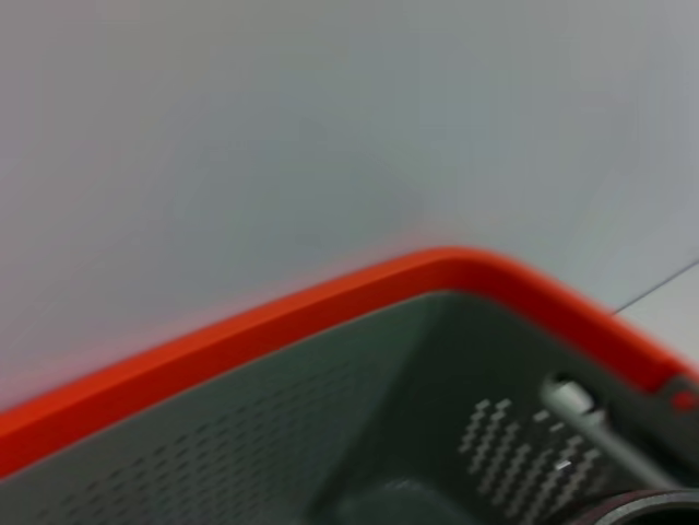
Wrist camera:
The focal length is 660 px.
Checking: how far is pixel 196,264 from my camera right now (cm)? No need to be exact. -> 25 cm
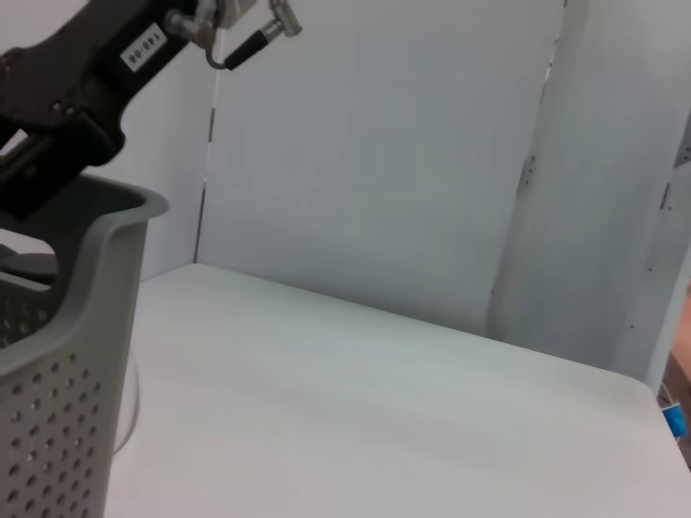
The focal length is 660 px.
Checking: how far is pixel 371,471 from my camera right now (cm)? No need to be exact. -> 46 cm
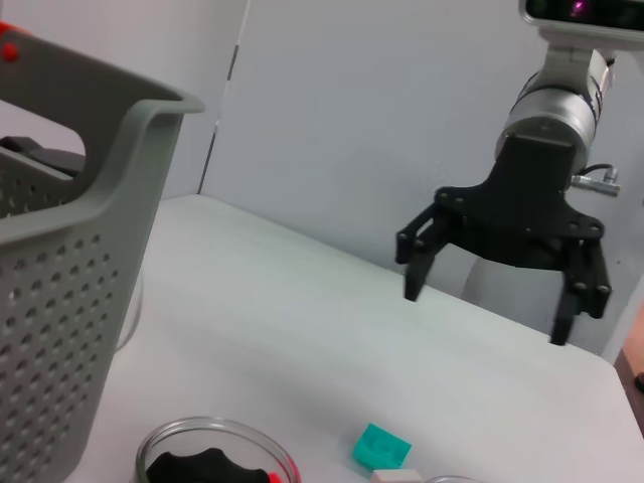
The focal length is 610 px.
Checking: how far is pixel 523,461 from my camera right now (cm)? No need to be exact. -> 45 cm
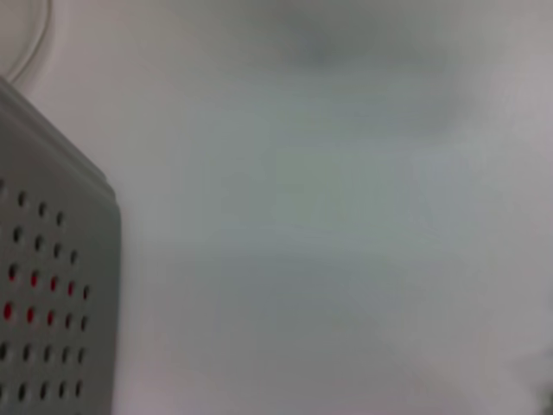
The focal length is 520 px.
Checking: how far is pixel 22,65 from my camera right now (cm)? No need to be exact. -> 26 cm
